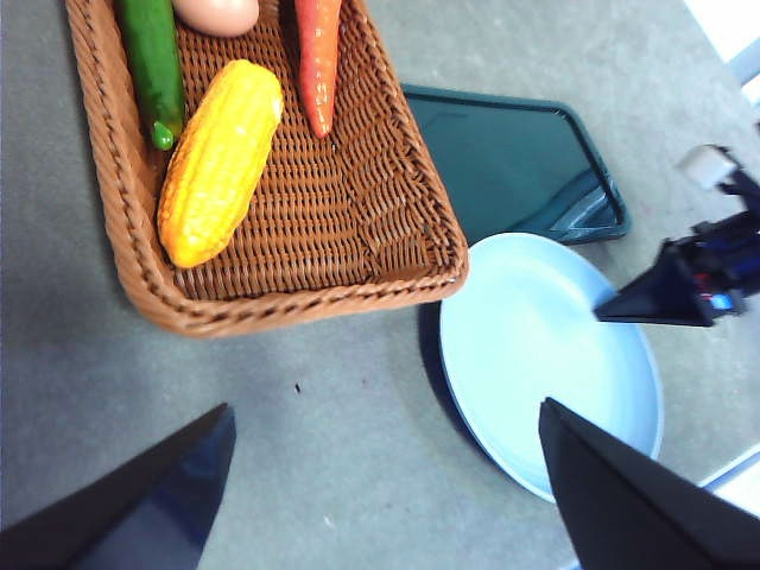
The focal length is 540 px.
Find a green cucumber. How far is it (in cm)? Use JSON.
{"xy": [152, 59], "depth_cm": 31.7}
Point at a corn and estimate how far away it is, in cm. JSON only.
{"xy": [220, 160], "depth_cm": 28.7}
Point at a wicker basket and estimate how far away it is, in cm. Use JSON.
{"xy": [297, 309], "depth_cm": 26.1}
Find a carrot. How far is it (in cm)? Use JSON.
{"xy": [318, 59], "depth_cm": 37.2}
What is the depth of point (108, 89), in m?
0.264
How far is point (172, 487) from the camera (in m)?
0.093
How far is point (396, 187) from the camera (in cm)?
35.8
